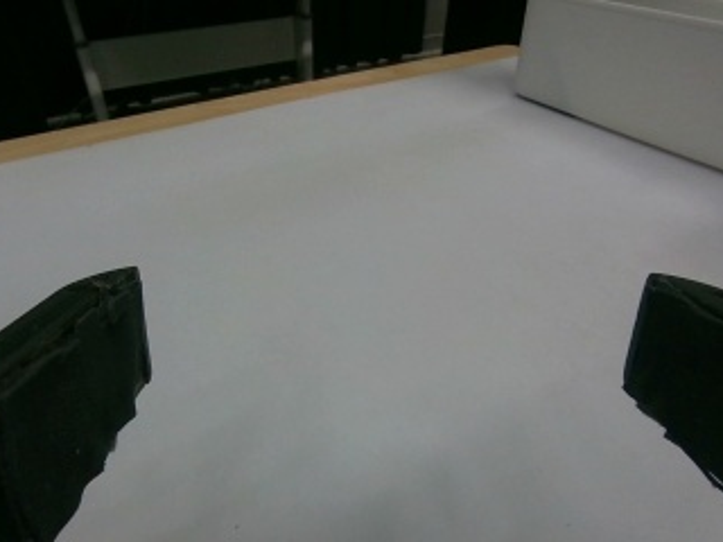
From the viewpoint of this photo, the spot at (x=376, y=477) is 17.4 cm away.
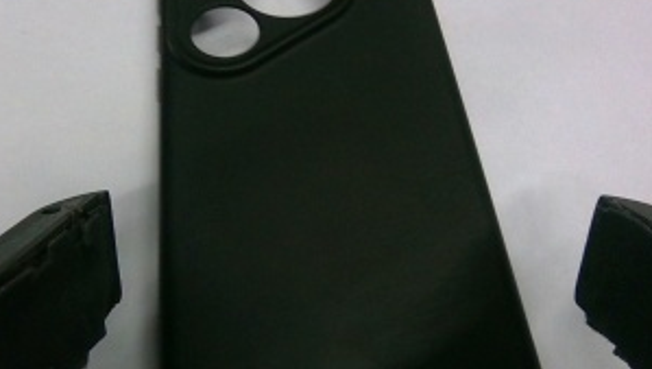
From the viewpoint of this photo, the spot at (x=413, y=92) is 12.2 cm away.
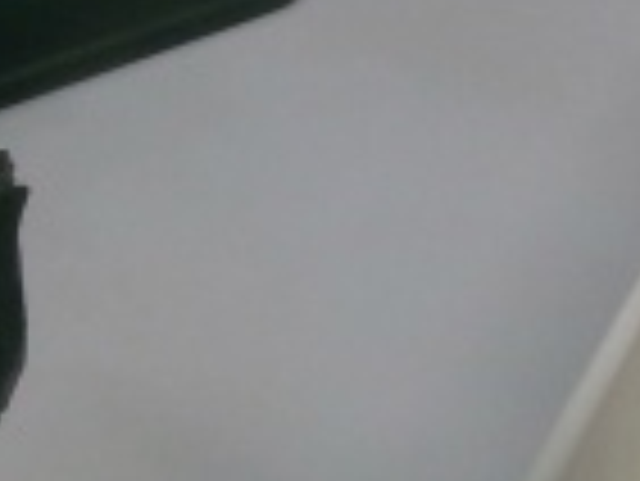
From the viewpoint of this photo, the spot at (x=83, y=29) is 34.1 cm away.
